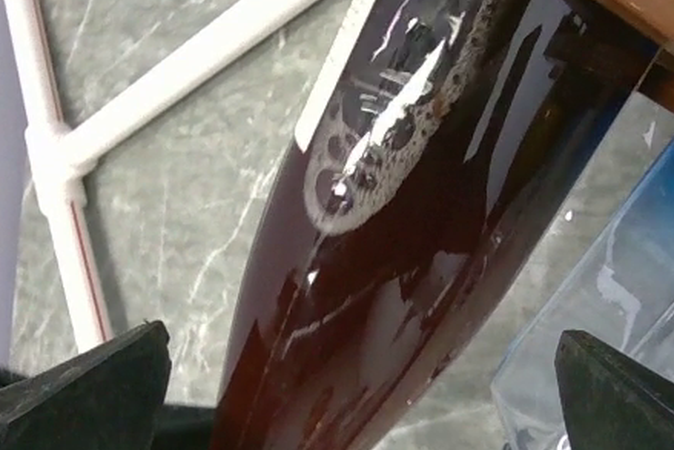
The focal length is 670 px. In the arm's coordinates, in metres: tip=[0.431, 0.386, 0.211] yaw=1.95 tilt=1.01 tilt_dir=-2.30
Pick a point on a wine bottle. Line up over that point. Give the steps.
Wine bottle: pixel (475, 91)
Going straight down, the gripper lands at: (450, 320)
Gap right in the picture ~ 0.018 m
Gap up in the picture ~ 0.056 m
Picture right, in the arm's axes = (cos(yaw), sin(yaw)) = (cos(1.95), sin(1.95)) = (-0.370, 0.929)
Picture up, in the arm's axes = (-sin(yaw), cos(yaw)) = (-0.929, -0.370)
Move = gap right * picture right + gap up * picture up = 0.018 * (-0.370, 0.929) + 0.056 * (-0.929, -0.370) = (-0.059, -0.004) m
New position = tip + move = (0.431, 0.386) + (-0.059, -0.004) = (0.372, 0.382) m
Length of the move = sqrt((-0.059)**2 + (-0.004)**2) = 0.059 m
Lined up to begin with (within 0.02 m)? 0.059 >= 0.02, so no
